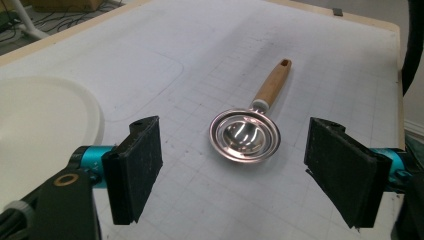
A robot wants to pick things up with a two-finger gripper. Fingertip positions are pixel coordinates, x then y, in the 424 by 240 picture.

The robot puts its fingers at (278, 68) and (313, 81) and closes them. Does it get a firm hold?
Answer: No

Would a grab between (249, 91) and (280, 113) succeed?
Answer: Yes

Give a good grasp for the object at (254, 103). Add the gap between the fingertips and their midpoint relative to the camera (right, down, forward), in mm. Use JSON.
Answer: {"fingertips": [[247, 94], [280, 112]], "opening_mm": 47, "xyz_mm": [63, -21, 267]}

